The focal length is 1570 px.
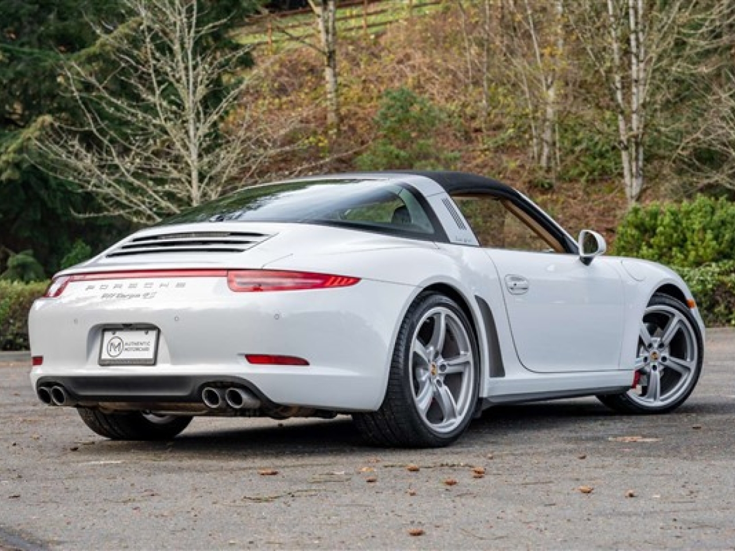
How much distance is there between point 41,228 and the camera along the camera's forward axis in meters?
28.5

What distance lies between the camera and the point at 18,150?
26688 mm

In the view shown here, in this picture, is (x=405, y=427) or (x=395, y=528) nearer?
(x=395, y=528)

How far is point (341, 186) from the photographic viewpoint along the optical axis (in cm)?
823

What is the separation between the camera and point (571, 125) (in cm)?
3547

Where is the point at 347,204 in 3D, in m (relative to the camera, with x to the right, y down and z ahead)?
(-0.10, -0.36, 7.92)

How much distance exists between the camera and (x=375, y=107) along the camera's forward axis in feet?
131

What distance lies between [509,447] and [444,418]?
35 cm

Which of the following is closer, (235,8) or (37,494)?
(37,494)

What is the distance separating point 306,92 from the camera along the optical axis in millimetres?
42062

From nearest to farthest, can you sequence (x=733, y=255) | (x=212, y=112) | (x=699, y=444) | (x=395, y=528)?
(x=395, y=528), (x=699, y=444), (x=733, y=255), (x=212, y=112)

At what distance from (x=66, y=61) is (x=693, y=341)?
806 inches

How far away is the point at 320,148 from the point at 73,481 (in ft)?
103

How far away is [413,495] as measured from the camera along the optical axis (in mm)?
6027

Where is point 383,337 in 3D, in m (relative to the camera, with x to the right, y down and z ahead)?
(0.07, 0.29, 7.32)

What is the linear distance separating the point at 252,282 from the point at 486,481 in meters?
1.48

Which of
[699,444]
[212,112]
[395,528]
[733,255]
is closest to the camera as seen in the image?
[395,528]

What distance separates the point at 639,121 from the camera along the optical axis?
3116 centimetres

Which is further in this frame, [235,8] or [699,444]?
[235,8]

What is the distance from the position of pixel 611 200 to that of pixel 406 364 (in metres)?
27.6

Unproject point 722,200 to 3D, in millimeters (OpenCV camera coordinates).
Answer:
(5373, -1144, 23719)

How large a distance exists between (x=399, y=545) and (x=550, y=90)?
98.3 feet

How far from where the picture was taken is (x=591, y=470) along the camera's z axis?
6.65 meters
